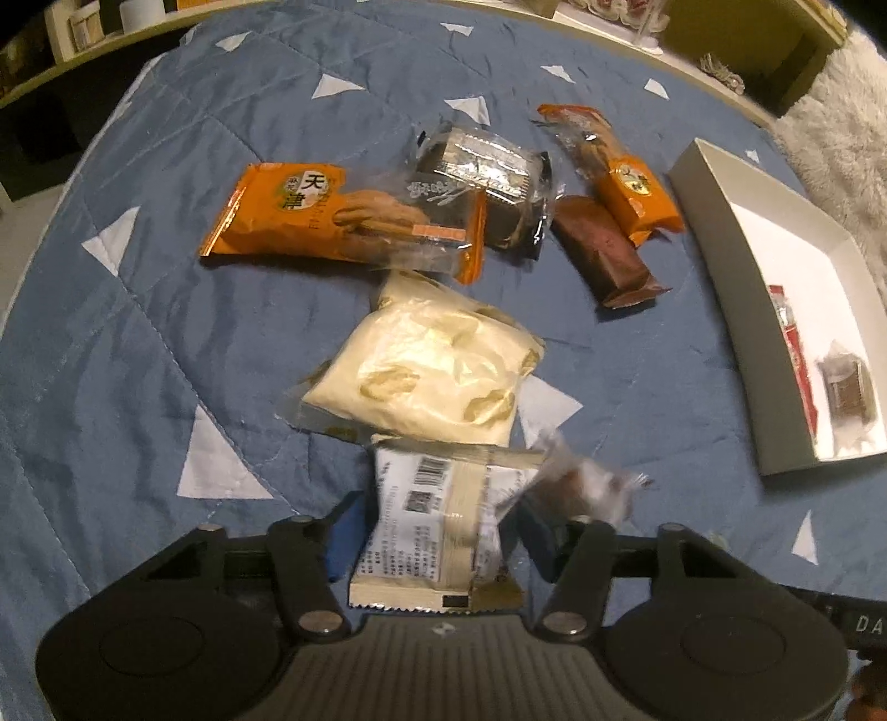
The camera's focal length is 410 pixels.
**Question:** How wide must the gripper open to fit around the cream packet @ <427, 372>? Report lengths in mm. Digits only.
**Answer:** 73

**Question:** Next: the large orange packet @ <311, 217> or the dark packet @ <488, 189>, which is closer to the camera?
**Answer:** large orange packet

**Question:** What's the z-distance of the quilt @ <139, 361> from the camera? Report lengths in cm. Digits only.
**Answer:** 14.4

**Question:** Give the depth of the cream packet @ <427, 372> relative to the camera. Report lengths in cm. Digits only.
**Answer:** 16.0

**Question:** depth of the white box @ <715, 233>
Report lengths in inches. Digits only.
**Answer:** 9.5

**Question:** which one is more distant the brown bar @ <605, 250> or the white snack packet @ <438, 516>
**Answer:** brown bar

